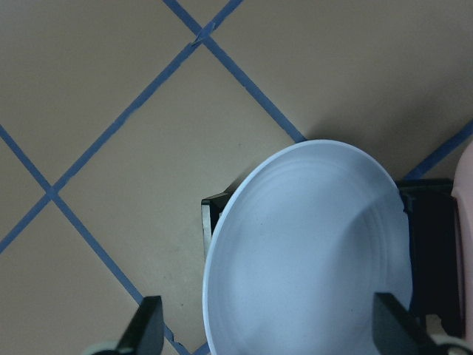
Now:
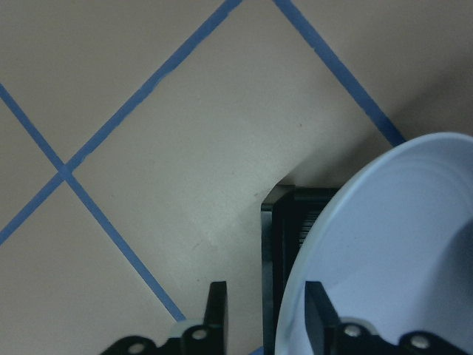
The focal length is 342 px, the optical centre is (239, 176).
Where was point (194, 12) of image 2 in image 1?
[155, 63]
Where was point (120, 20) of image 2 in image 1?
[97, 70]
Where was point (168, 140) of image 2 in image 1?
[137, 161]
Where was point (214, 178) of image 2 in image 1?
[175, 190]
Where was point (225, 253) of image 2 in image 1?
[185, 252]
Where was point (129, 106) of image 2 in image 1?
[105, 136]
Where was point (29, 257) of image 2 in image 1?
[19, 269]
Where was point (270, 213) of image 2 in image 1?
[207, 204]
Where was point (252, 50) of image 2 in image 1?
[199, 90]
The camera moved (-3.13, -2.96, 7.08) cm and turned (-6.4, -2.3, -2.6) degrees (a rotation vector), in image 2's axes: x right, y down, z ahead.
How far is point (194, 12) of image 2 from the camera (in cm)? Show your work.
In image 1: (155, 63)
Lens distortion: small
Without the rotation = (155, 63) rotated by (6.4, 2.3, 2.6) degrees = (172, 16)
Disparity in x = 172 - 194 = -22 px
Pixels from centre = 172 - 239 = -67 px
Depth = (focal length × move right - pixels from centre × move ahead) / disparity = (342 × (-3.13) - (-67) × 7.08) / (-22) = (-1070.46 - (-474.36)) / (-22) = -596.1 / (-22) = 27.1 cm
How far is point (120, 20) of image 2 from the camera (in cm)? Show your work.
In image 1: (97, 70)
Lens distortion: small
Without the rotation = (97, 70) rotated by (6.4, 2.3, 2.6) degrees = (113, 22)
Disparity in x = 113 - 120 = -7 px, too small to triangulate
Depth by eye ≈ 28.3 cm
